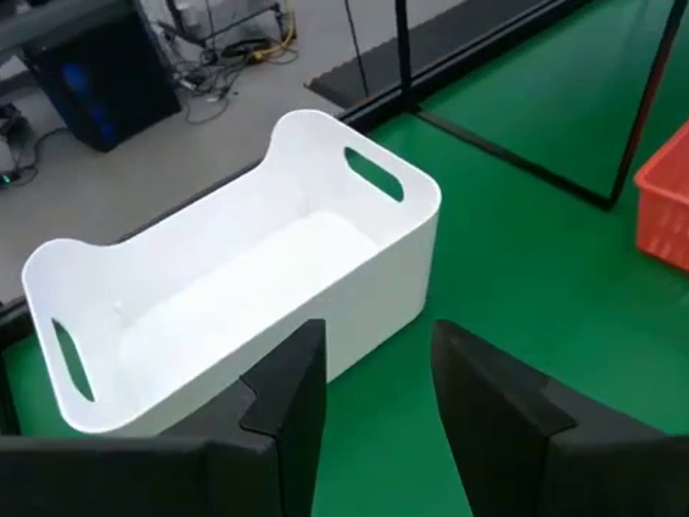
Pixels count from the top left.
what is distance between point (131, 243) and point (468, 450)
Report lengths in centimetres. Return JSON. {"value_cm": 25.3}
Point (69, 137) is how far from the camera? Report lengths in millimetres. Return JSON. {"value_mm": 2490}
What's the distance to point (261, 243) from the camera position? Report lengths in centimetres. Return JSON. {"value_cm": 33.0}
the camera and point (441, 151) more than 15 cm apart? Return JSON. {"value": true}
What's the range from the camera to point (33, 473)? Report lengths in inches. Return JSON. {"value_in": 1.4}
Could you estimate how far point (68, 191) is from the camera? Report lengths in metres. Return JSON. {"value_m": 2.135}
